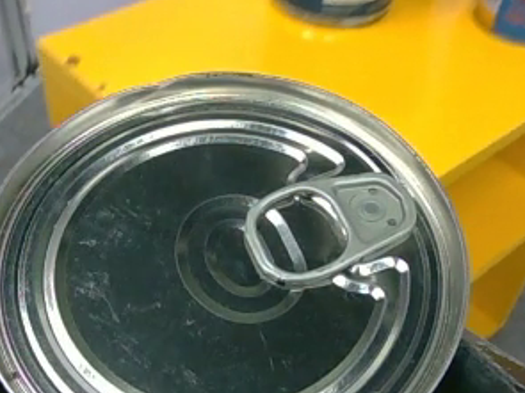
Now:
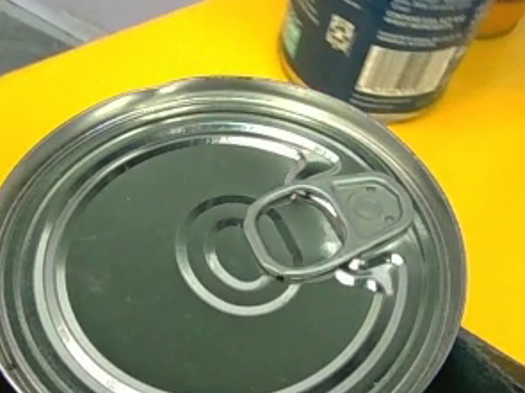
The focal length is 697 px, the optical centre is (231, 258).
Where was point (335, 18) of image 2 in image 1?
out of view
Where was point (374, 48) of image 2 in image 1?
out of view
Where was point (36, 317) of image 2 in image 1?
moved
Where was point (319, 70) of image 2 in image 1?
out of view
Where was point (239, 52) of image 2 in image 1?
out of view
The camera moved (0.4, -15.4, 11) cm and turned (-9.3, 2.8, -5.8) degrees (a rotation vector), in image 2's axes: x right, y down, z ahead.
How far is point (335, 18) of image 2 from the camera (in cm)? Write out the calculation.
In image 1: out of view, so can't triangulate
Depth by eye ~ 28.1 cm
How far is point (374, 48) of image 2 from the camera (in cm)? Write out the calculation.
In image 1: out of view, so can't triangulate
Depth by eye ~ 28.2 cm
